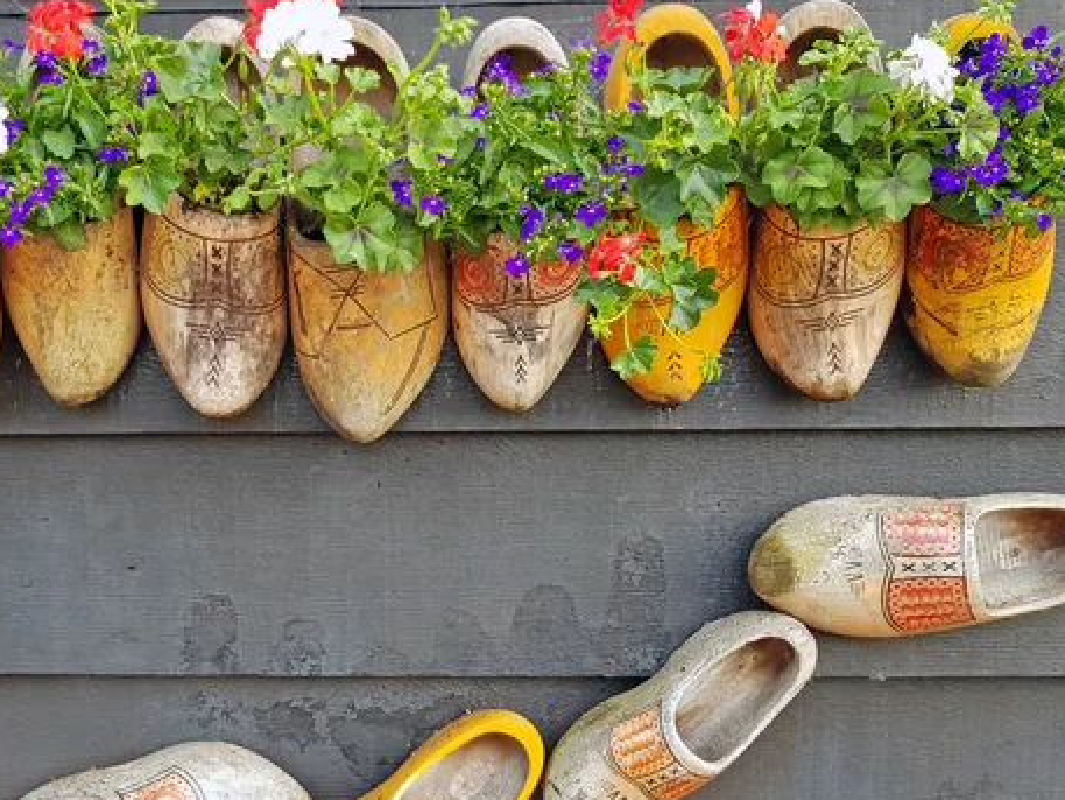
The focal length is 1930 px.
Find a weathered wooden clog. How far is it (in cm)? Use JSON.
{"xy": [700, 243], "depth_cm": 136.1}
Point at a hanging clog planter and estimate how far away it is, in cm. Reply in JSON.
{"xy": [367, 311], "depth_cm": 137.2}
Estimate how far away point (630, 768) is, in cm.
142.1
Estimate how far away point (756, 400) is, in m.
1.440
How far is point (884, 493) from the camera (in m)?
1.449
